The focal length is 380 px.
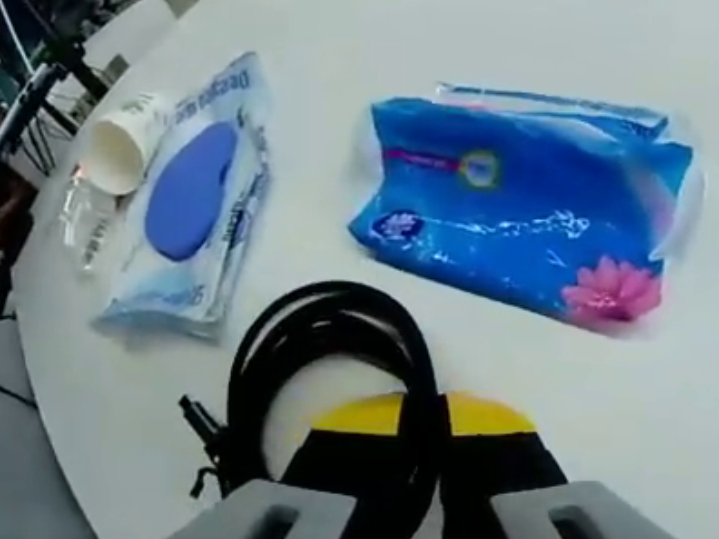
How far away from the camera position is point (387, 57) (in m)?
0.24

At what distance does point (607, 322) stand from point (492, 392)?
50 mm

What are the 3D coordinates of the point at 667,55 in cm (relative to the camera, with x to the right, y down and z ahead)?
(18.2, -12.7, 14.8)

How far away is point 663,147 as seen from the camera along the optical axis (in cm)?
9.9

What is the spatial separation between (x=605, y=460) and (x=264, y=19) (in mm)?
493

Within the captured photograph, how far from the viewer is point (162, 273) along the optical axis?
0.725 feet

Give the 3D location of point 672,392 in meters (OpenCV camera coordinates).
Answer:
(0.106, 0.048, 0.097)

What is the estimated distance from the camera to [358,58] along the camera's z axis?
24.9cm

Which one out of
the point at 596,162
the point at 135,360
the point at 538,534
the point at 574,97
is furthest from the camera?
the point at 135,360

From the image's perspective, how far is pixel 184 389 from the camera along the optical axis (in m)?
0.18

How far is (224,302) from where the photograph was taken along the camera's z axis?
19.0cm

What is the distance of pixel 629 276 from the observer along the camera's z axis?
11.1 centimetres

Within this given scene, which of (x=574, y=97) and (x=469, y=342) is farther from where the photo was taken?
(x=574, y=97)

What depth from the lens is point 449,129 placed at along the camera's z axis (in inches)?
5.80

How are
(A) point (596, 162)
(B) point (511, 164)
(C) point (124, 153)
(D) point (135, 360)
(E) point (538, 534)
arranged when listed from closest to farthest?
(E) point (538, 534) < (A) point (596, 162) < (B) point (511, 164) < (D) point (135, 360) < (C) point (124, 153)

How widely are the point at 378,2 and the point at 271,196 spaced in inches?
8.63

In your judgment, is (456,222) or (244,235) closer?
(456,222)

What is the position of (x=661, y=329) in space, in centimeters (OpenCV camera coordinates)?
(10.8, 2.6, 10.7)

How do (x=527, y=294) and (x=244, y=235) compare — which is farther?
(x=244, y=235)

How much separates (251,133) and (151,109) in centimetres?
11.7

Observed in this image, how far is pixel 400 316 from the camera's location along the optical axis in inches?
5.60

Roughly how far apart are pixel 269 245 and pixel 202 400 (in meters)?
0.09

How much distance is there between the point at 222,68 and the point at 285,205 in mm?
243
